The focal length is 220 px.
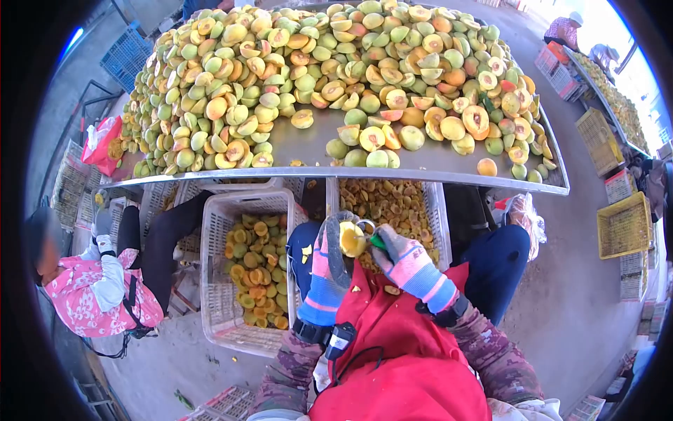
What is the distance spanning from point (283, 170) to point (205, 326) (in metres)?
0.619

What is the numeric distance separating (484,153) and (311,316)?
583 millimetres

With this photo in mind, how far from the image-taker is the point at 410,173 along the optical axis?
45.1 centimetres

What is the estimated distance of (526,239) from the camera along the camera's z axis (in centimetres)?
37.1

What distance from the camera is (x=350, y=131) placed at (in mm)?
469

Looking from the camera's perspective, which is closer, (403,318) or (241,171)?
(403,318)

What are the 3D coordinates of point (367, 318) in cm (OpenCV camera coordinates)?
(2.9, 22.5, 42.1)

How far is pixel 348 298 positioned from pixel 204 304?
0.535 metres

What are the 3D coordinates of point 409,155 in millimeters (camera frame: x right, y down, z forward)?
(142, -147, 521)

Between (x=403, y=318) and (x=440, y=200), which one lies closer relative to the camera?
(x=403, y=318)

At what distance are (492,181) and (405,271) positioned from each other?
0.332m

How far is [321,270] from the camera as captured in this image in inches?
11.66

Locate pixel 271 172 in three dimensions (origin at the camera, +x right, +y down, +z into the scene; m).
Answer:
(-0.191, -0.095, 0.470)

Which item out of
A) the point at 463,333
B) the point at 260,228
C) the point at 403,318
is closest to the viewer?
the point at 463,333

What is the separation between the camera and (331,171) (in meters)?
0.470

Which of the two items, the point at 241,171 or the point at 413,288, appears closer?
the point at 413,288

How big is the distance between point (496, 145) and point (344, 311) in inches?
23.12

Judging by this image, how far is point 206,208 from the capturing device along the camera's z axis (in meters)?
0.655

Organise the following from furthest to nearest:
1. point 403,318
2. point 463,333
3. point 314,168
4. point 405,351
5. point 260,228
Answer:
point 260,228 → point 314,168 → point 403,318 → point 405,351 → point 463,333

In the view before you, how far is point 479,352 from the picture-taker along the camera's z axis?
251mm

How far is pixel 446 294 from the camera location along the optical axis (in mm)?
280

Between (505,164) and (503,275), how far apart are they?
346 millimetres

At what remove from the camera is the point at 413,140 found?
1.637 feet
